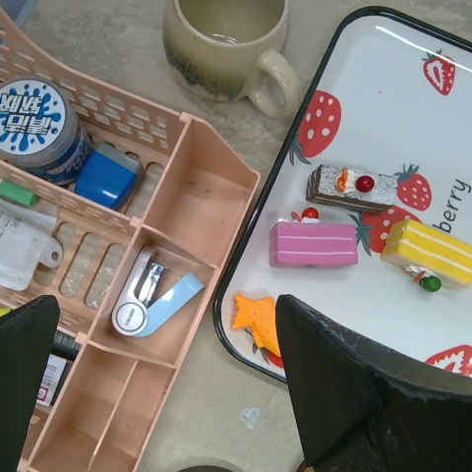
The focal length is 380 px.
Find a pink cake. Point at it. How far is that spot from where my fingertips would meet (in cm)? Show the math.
Where the fingertips would meet: at (165, 303), depth ~ 14.8 cm
Pink cake: at (318, 245), depth ~ 30.6 cm
Forward = object depth - fingertip depth = 30.6 - 14.8 = 15.8 cm
Right of the fingertips ~ 11.3 cm
Down from the fingertips ~ -2.0 cm
Total distance = sqrt(forward**2 + right**2 + down**2) = sqrt(15.8**2 + 11.3**2 + (-2.0)**2) = 19.5 cm
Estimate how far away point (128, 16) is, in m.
0.373
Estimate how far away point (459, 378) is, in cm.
7.3
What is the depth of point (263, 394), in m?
0.315
